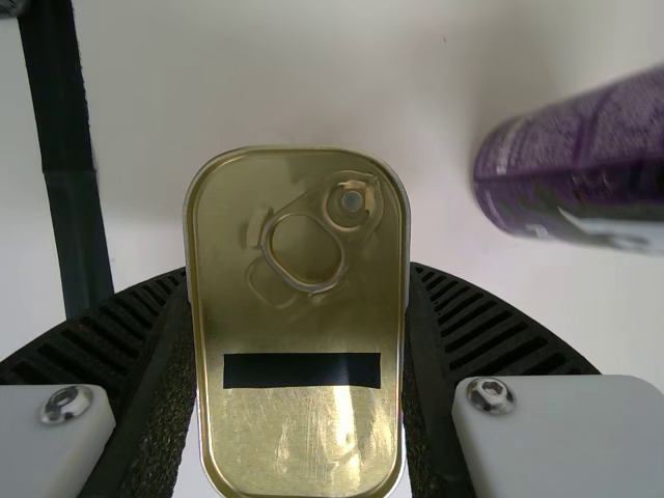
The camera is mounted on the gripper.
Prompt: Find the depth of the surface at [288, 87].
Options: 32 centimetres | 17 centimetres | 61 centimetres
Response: 17 centimetres

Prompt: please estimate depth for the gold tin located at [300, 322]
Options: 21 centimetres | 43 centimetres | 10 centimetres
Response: 10 centimetres

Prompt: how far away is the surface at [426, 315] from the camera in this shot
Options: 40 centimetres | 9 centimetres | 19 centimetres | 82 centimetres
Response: 9 centimetres

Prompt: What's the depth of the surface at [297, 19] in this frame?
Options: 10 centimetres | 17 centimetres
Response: 17 centimetres

